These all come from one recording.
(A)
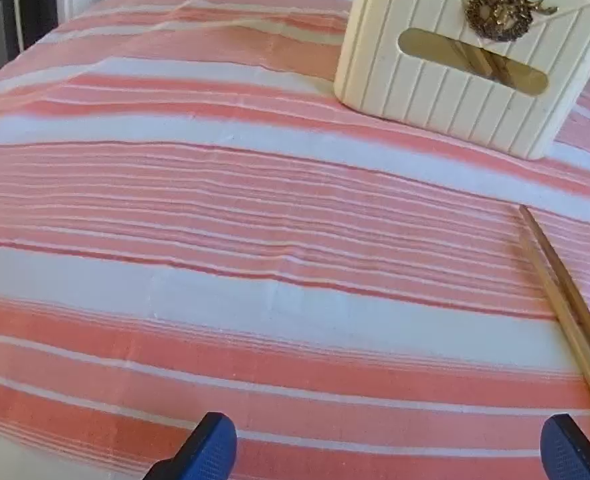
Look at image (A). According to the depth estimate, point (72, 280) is 154 mm from the camera.
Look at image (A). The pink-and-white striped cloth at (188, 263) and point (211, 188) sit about 46 mm from each other.
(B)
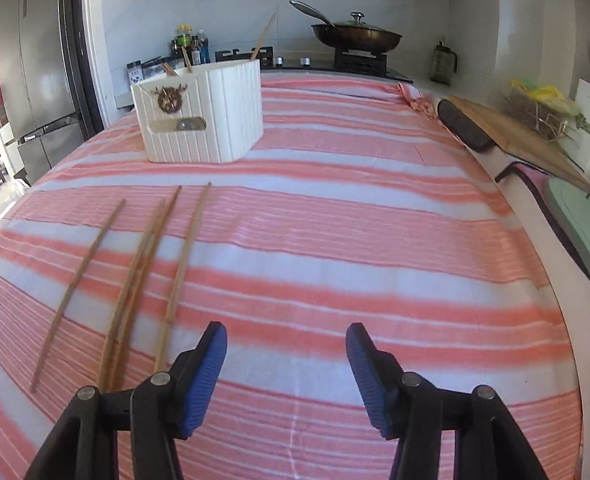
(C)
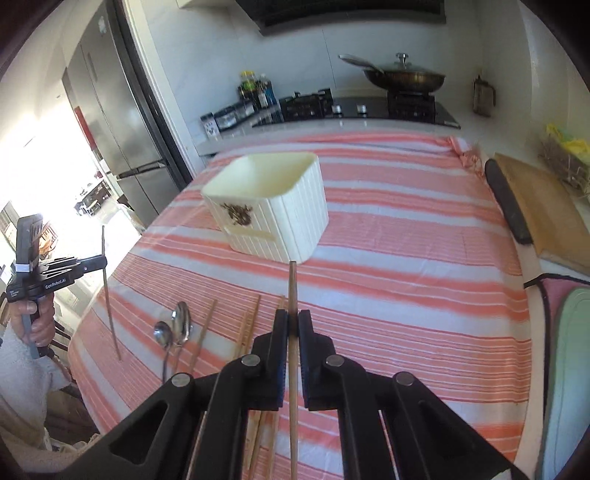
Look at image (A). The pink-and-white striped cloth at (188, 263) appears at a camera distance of 163 mm.
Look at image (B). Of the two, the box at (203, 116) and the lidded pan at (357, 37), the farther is the lidded pan.
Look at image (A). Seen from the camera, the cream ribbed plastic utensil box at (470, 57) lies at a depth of 214 mm.
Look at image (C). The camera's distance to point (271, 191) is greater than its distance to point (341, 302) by 93 mm.
